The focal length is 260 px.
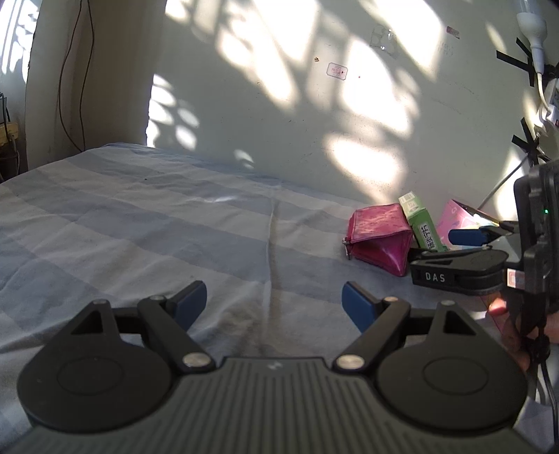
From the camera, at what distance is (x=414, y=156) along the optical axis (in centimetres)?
41.9

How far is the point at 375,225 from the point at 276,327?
0.556ft

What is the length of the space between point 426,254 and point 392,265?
0.06 metres

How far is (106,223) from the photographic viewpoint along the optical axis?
0.706 feet

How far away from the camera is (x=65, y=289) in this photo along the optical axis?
0.448 ft

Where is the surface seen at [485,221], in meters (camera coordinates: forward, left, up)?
(0.317, -0.341, 0.006)

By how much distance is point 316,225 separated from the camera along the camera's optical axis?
1.023ft

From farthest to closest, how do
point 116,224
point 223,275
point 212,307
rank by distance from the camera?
point 116,224, point 223,275, point 212,307

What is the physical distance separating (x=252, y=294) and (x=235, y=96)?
14.14 inches

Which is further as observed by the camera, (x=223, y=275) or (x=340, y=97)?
(x=340, y=97)

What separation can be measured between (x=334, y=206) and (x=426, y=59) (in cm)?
32.4

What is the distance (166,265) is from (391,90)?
42.9 centimetres

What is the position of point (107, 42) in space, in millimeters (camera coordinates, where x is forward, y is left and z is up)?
(363, 349, 385)

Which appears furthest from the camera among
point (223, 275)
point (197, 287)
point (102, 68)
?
point (102, 68)

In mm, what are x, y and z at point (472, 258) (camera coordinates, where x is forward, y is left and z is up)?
(154, -150, -25)

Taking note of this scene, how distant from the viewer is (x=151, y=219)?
24.1 cm

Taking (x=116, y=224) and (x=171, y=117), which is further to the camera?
(x=171, y=117)

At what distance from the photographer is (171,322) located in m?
0.08

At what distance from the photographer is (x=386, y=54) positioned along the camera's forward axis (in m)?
0.34

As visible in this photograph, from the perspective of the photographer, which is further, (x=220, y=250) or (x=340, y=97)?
(x=340, y=97)

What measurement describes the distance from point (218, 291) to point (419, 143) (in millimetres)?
427

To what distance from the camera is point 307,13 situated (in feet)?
1.07

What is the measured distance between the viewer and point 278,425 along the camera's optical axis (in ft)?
0.13
